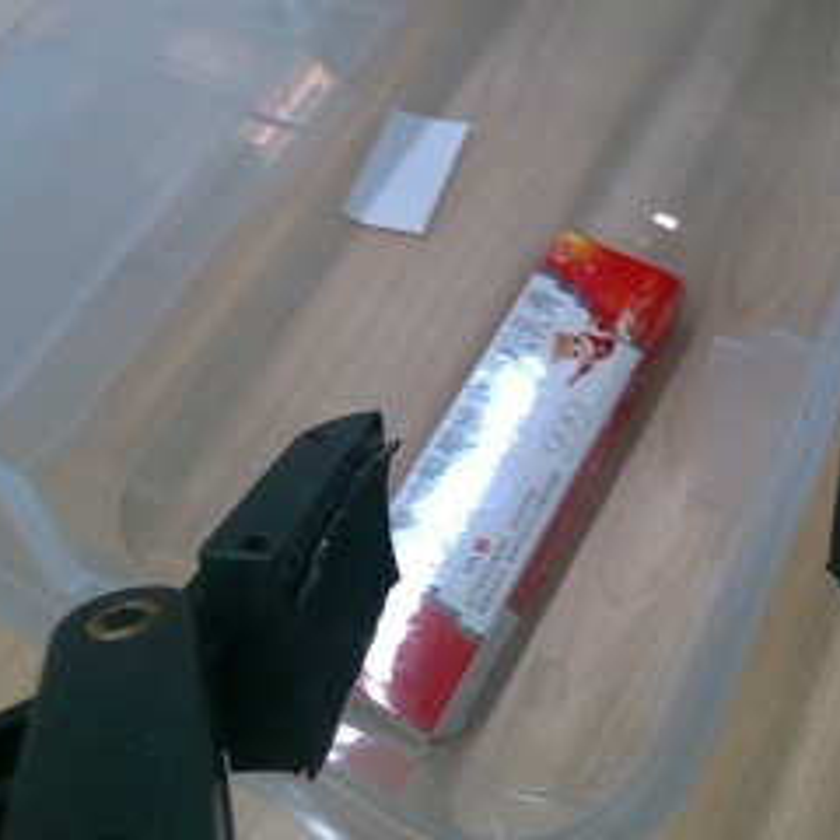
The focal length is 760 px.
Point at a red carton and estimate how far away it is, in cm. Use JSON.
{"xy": [502, 470], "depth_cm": 20.1}
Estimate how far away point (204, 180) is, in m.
0.29
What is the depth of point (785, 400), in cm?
23.1
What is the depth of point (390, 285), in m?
0.26
